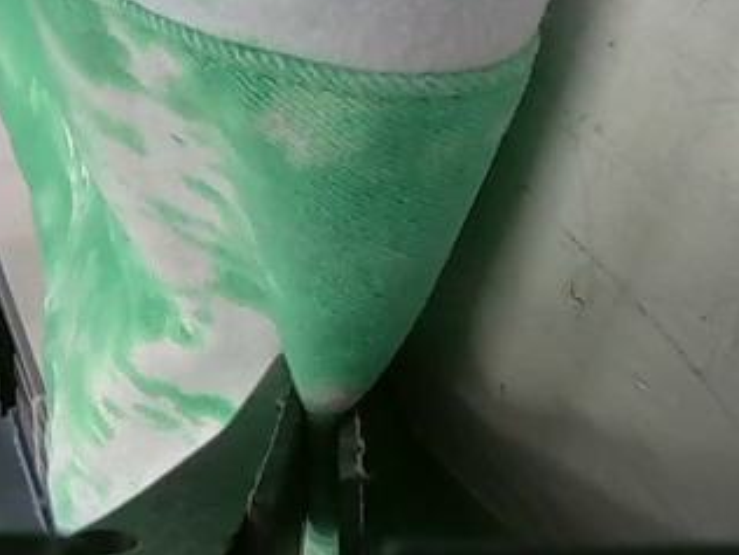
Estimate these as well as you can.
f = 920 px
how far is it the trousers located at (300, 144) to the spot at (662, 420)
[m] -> 0.048
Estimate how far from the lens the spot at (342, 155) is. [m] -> 0.091
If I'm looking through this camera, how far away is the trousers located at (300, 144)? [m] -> 0.091
